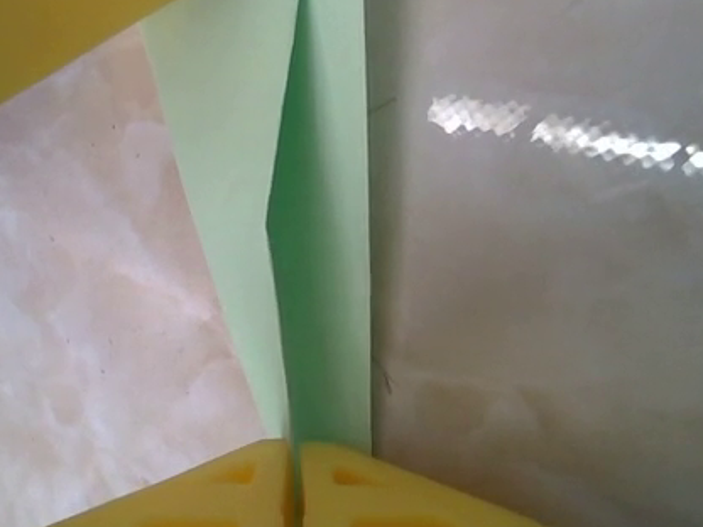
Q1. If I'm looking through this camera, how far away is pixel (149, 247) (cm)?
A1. approximately 11.3 centimetres

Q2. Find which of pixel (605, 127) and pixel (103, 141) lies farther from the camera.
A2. pixel (103, 141)

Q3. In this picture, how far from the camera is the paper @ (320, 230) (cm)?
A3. approximately 9.0 centimetres

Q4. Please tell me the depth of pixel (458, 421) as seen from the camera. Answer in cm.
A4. approximately 8.5 centimetres

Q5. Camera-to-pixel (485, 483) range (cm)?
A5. approximately 8.4 centimetres

